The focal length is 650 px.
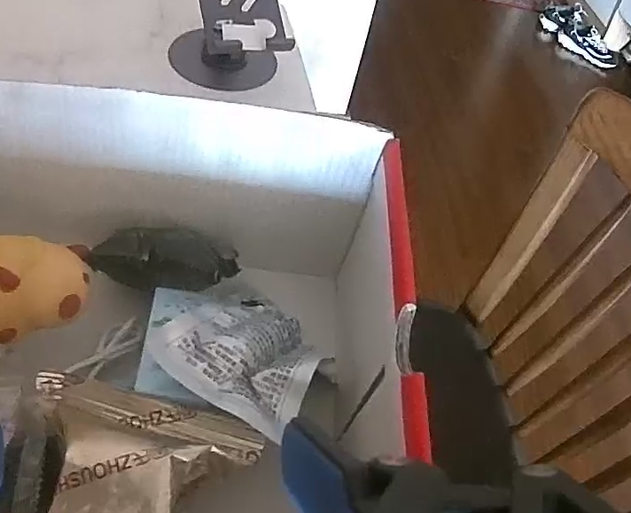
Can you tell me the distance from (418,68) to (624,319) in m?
0.963

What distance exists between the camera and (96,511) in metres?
0.215

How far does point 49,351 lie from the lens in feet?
1.016

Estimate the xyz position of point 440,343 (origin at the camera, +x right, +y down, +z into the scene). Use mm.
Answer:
(153, 101, 779)

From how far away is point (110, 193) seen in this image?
326 millimetres

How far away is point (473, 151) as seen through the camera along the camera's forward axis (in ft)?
5.794

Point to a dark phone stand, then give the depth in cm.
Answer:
(240, 27), 44.2 cm

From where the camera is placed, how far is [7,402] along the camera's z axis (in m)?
0.228

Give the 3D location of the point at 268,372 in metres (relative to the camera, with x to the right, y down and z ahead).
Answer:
(-0.019, 0.049, 0.275)

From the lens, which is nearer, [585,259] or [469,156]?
[585,259]

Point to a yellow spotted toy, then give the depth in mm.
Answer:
(5, 292), 248 mm

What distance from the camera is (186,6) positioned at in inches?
21.15

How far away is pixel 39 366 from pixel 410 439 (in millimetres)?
190

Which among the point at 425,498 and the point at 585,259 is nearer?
the point at 425,498

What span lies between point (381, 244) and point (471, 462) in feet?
1.586

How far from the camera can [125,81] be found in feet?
1.498

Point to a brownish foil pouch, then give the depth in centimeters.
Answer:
(125, 487), 21.9 centimeters

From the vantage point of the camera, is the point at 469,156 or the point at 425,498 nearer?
the point at 425,498

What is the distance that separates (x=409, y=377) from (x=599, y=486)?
47.0 cm

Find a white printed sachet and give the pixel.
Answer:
[231, 350]

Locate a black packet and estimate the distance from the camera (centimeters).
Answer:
(165, 257), 30.9 centimeters

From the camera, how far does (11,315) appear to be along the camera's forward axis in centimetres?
25.2
